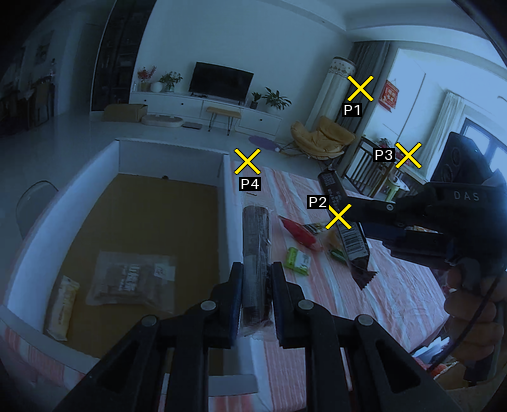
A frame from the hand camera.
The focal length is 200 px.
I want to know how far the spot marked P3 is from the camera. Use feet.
8.3 feet
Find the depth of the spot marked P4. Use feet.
6.5 feet
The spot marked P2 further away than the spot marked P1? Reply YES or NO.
NO
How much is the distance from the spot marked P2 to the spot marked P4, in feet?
6.4 feet
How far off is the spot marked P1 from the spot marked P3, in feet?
4.8 feet
